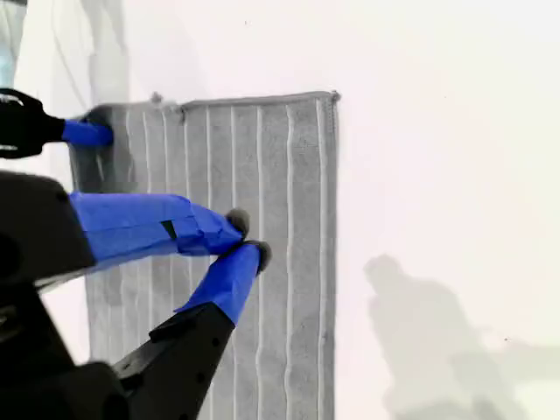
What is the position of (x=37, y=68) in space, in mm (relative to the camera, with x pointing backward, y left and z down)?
(-537, 333, -190)

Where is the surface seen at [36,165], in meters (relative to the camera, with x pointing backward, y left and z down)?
(-0.568, 0.353, -0.062)

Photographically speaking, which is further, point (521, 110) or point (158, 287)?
point (158, 287)

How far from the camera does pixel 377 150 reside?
22.6cm

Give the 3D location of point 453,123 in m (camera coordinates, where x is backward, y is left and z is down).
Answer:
(-0.199, -0.086, -0.043)

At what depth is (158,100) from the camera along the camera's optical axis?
0.347m

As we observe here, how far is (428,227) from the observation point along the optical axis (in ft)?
0.690

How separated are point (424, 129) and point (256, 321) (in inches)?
6.92

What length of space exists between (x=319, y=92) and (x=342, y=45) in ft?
0.096

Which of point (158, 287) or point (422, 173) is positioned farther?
point (158, 287)

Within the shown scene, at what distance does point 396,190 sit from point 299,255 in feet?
0.261

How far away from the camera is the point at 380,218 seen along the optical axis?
8.93 inches

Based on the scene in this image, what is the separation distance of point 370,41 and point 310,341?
0.188 metres

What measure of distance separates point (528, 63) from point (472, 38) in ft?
0.096

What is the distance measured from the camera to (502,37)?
18.4cm

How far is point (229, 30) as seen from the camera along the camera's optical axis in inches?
11.50

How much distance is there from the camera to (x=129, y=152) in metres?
0.377

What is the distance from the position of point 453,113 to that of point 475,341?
0.376ft

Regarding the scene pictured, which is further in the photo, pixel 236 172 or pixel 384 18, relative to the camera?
pixel 236 172

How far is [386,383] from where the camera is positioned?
0.230 meters

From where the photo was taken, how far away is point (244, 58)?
28.4 cm

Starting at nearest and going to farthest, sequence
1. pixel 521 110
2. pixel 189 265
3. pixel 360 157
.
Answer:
pixel 521 110 → pixel 360 157 → pixel 189 265

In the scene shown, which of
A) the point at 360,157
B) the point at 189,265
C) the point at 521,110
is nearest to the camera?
the point at 521,110
